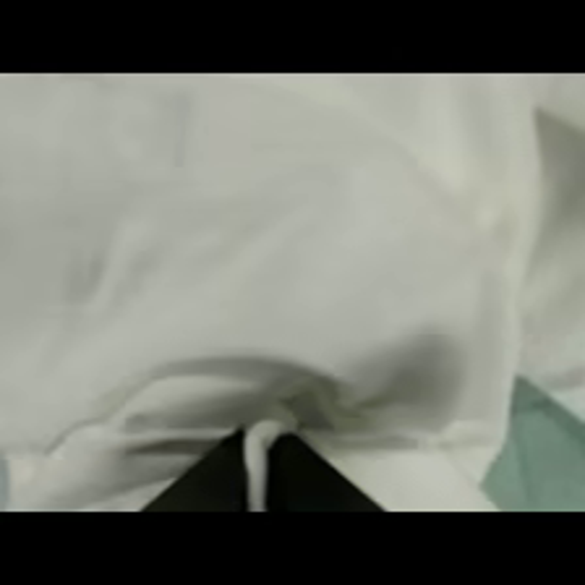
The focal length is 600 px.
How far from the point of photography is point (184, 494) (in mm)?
138

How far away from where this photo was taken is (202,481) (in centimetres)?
14.7

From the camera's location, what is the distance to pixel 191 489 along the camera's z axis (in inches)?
5.58
